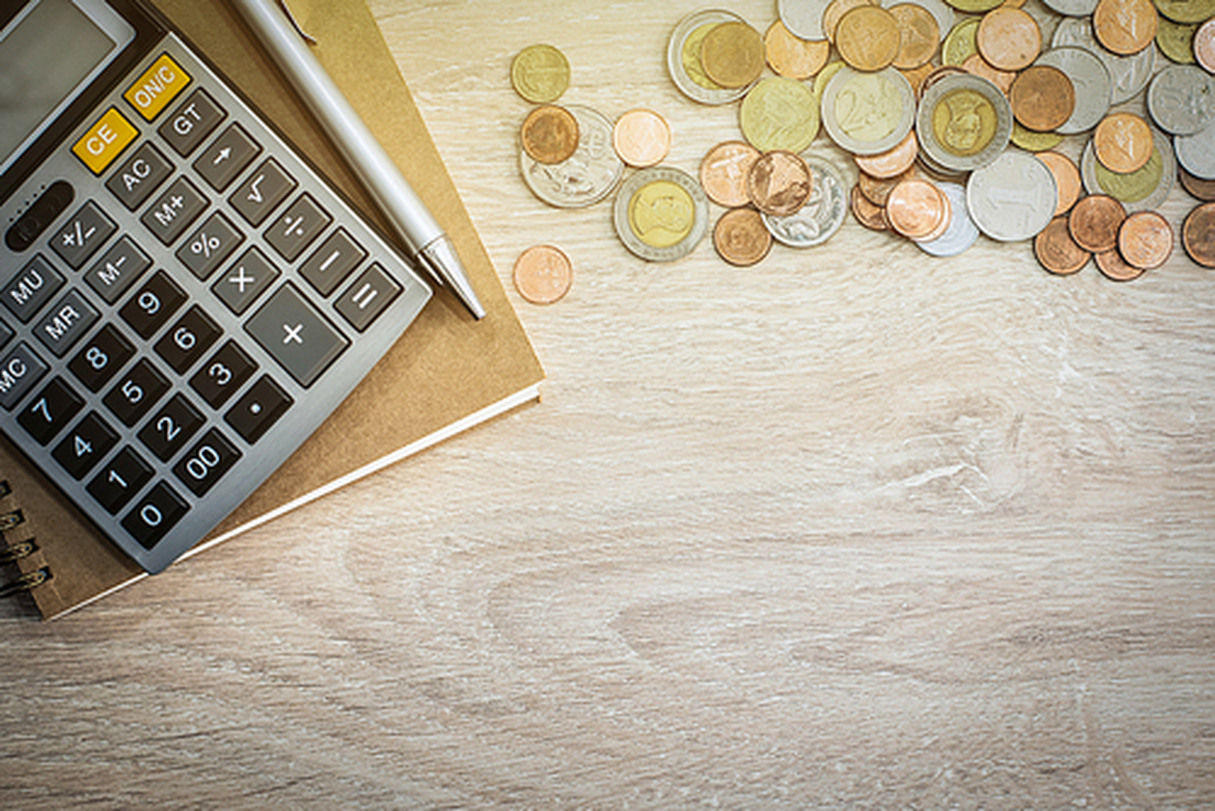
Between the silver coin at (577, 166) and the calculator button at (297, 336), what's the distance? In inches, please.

3 in

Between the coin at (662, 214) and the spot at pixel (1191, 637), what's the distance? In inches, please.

8 in

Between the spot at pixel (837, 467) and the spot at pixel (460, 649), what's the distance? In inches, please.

5 in

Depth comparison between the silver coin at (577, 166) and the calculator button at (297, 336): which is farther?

The silver coin

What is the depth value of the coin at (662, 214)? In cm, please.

24 cm

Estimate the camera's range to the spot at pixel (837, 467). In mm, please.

243 mm

